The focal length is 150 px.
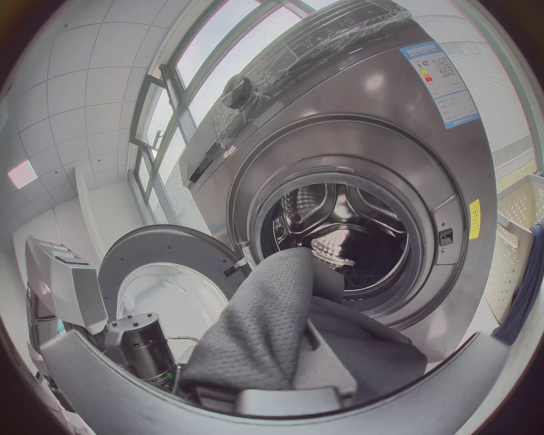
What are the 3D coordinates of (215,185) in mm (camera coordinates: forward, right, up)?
(310, -125, 72)

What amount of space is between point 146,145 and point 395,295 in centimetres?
332.3

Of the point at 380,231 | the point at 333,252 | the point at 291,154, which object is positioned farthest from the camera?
the point at 333,252

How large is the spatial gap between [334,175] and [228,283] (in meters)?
0.305

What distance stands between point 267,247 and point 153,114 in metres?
2.880

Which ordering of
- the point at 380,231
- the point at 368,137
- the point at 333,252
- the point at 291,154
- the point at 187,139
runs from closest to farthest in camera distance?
the point at 368,137 < the point at 291,154 < the point at 380,231 < the point at 333,252 < the point at 187,139

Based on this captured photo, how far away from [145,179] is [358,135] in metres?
3.808

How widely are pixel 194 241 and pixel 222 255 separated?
0.230 ft

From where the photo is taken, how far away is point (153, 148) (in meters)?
1.825

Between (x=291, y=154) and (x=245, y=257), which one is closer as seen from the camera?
(x=291, y=154)

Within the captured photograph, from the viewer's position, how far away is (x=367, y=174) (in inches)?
6.33

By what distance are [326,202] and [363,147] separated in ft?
1.106

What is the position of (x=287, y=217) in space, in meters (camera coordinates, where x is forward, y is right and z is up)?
(0.606, 0.062, 0.000)

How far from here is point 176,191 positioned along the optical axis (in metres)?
1.985

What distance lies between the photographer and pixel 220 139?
244 mm

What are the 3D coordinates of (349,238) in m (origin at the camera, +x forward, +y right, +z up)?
(0.485, 0.277, -0.077)

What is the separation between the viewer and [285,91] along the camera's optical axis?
0.161 metres

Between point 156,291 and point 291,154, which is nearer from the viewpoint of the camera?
point 291,154

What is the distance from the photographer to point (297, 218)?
57.9cm

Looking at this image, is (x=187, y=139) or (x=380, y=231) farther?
(x=187, y=139)

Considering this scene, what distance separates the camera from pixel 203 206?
0.373 metres

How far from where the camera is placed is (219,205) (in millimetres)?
330

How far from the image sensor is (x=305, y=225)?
0.567 metres
